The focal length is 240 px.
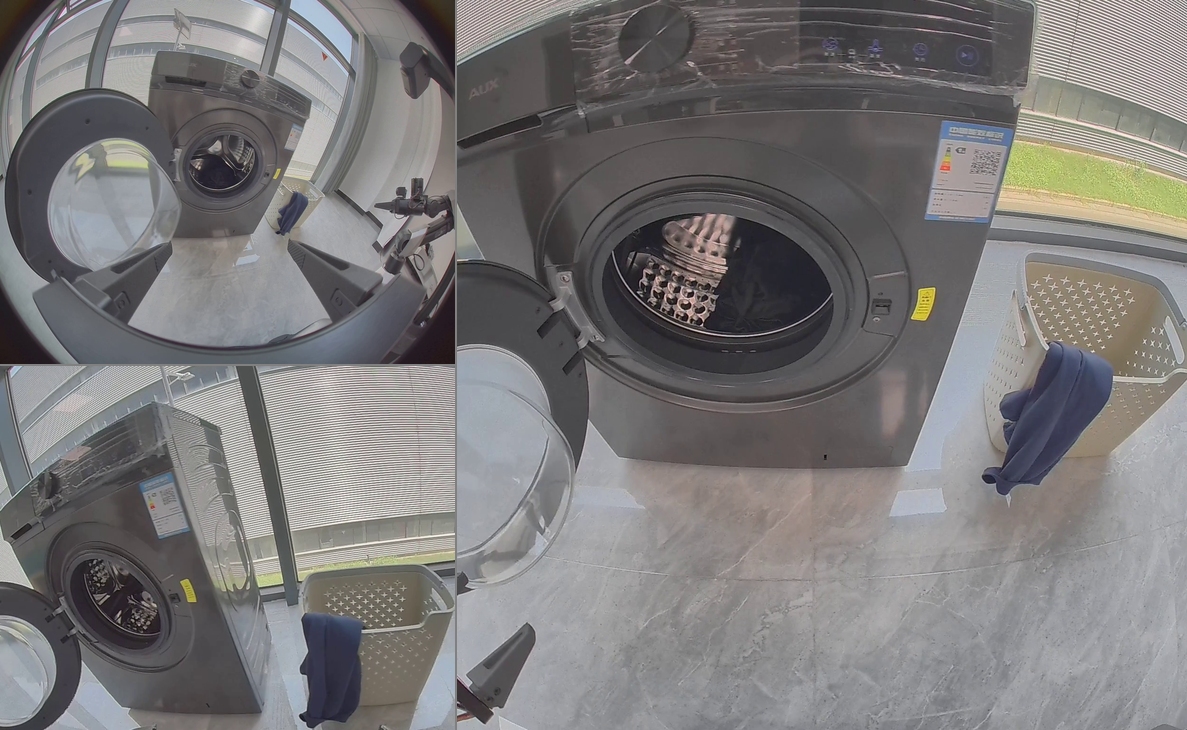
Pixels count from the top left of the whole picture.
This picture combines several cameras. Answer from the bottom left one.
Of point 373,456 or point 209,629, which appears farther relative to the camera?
point 373,456

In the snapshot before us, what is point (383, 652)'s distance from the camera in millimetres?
435

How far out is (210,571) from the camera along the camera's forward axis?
0.473 meters

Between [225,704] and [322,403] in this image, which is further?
[322,403]

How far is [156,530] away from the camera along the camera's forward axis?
0.458 m

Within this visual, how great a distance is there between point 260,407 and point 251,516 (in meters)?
0.479

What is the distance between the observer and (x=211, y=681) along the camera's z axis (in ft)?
1.929

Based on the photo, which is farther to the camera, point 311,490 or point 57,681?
point 311,490

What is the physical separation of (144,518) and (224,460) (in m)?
0.372

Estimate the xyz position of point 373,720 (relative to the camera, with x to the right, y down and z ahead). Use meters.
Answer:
(0.404, 0.466, 0.469)

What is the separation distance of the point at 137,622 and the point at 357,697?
681 mm

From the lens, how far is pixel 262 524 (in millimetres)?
1150

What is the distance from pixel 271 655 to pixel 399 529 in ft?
3.046

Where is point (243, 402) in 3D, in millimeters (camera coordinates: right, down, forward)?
(54, -626, 980)

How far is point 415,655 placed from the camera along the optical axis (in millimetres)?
416

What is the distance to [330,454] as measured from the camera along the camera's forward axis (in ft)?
3.400

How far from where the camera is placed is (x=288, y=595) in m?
1.147
